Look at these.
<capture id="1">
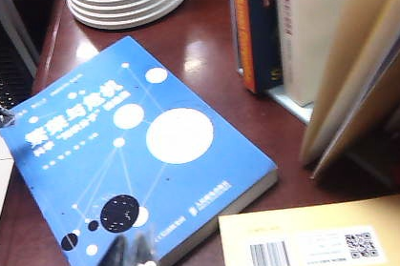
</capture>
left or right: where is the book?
Left
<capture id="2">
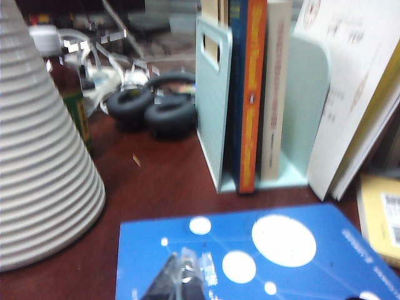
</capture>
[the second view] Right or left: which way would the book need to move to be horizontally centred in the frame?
Left
